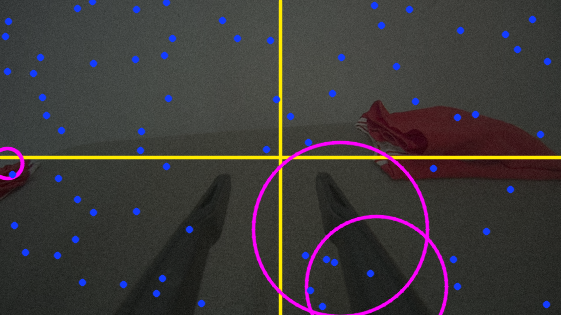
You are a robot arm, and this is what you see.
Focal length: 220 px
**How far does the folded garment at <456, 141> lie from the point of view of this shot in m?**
0.220 metres, roughly.

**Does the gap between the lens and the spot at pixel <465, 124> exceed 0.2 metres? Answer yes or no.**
Yes.

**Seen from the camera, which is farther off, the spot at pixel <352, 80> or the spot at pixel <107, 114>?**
That would be the spot at pixel <107, 114>.

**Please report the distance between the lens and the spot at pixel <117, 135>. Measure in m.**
0.694 metres.

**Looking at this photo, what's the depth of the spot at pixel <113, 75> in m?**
0.591 metres.

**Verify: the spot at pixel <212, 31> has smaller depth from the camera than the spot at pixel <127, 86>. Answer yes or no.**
Yes.

